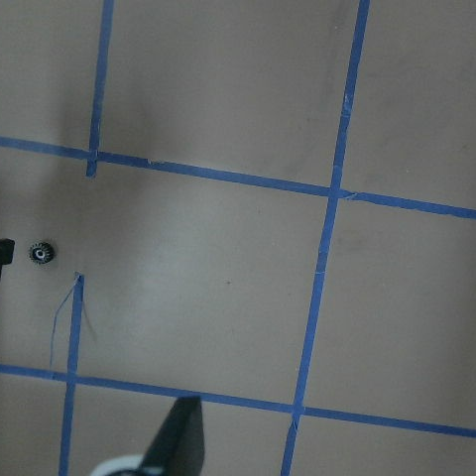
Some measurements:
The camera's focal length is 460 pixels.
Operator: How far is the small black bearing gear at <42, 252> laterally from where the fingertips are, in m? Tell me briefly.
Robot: 0.283 metres to the left, more or less.
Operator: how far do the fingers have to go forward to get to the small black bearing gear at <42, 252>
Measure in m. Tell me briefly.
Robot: Still 0.314 metres.
